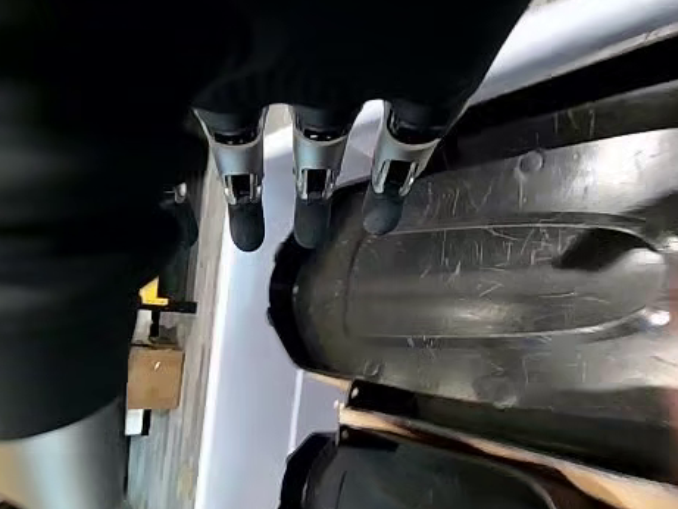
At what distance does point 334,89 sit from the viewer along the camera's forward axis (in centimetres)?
8.6

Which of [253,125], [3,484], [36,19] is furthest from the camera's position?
[253,125]

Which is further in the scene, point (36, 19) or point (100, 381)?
point (100, 381)

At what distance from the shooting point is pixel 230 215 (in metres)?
0.171

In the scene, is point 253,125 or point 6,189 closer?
point 6,189

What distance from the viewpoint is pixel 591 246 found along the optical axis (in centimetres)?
22.1

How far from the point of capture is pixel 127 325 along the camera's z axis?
0.069 meters

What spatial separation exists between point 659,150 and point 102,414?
0.230m

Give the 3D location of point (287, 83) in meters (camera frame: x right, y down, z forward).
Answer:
(-0.009, -0.029, 0.083)

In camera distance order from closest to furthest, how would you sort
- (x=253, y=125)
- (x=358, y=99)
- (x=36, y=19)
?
(x=36, y=19) < (x=358, y=99) < (x=253, y=125)

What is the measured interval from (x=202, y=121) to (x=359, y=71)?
0.191ft

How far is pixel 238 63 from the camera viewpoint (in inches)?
2.59

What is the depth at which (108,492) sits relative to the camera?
3.05 inches

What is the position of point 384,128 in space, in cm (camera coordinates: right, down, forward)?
(1.2, -3.5, 13.9)

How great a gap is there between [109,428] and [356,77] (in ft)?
0.242

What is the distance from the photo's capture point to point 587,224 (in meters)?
0.224

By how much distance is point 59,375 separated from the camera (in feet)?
0.205

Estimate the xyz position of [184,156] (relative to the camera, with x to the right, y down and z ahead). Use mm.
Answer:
(-22, -13, 65)

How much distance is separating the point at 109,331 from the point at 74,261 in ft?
0.044

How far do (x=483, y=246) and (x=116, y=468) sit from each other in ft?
0.711

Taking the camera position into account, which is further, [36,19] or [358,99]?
[358,99]

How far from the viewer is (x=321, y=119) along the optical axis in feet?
0.447
